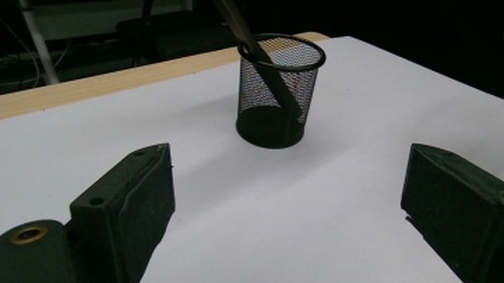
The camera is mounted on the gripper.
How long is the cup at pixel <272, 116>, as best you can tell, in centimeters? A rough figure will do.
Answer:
13 centimeters
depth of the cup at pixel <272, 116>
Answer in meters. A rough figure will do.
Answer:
0.32 meters
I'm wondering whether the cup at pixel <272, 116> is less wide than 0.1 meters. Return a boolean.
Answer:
True
